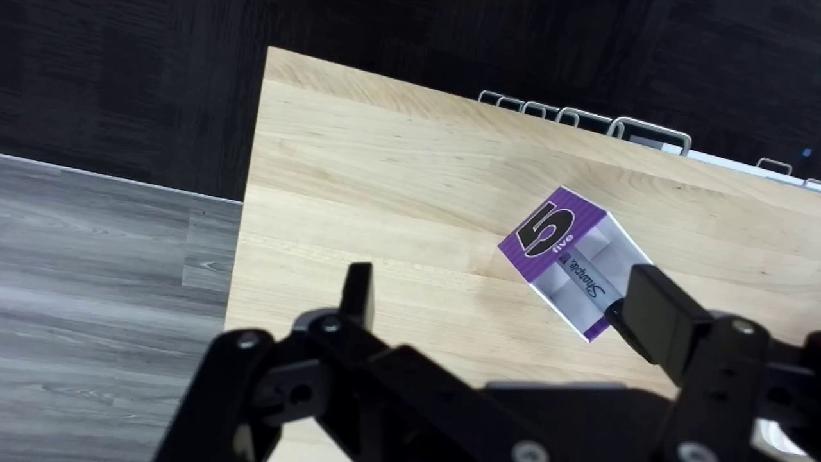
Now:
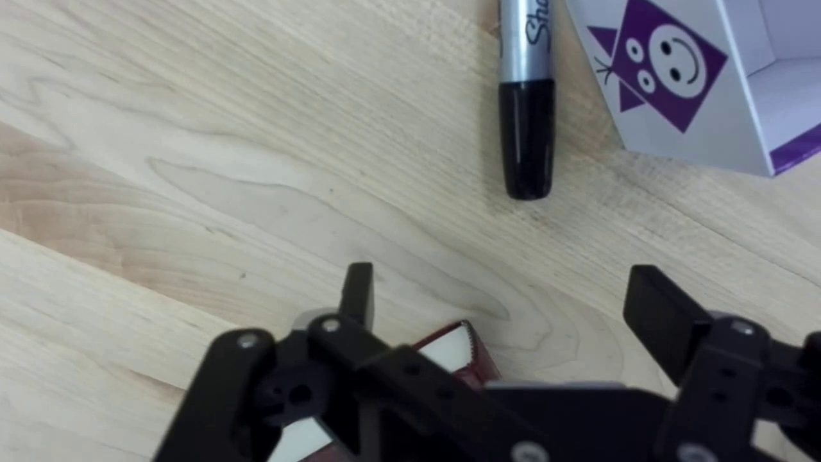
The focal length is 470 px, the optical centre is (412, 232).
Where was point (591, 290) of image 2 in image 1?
[551, 360]
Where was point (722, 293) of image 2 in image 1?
[620, 342]
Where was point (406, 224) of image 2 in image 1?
[455, 357]
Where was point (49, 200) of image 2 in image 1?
hidden
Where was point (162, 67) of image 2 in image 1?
hidden
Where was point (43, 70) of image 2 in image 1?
hidden
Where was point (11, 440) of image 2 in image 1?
out of view
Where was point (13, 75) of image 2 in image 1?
hidden
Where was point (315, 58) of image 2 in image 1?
[400, 306]
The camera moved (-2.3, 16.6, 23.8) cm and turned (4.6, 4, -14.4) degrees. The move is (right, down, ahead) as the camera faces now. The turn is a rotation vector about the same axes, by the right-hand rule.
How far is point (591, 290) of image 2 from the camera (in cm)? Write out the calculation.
Match in image 1: (551, 360)
Lens distortion: small
With the camera's turn undone = (551, 360) rotated by (-4.6, -4, 14.4) degrees = (479, 426)
Shift in y = 426 - 290 = 136 px
Pixels from centre = 426 - 232 = 194 px
Depth = (focal length * move down - pixels from centre * move ahead) / shift = (470 * 16.6 - 194 * 23.8) / 136 = (7802 - 4617.2) / 136 = 3184.8 / 136 = 23.4 cm
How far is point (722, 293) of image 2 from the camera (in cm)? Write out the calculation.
Match in image 1: (620, 342)
Lens distortion: small
With the camera's turn undone = (620, 342) rotated by (-4.6, -4, 14.4) degrees = (549, 424)
Shift in x = 549 - 722 = -173 px
Pixels from centre = 549 - 412 = 137 px
Depth = (focal length * move right - pixels from centre * move ahead) / shift = (470 * (-2.3) - 137 * 23.8) / (-173) = (-1081 - 3260.6) / (-173) = -4341.6 / (-173) = 25.1 cm
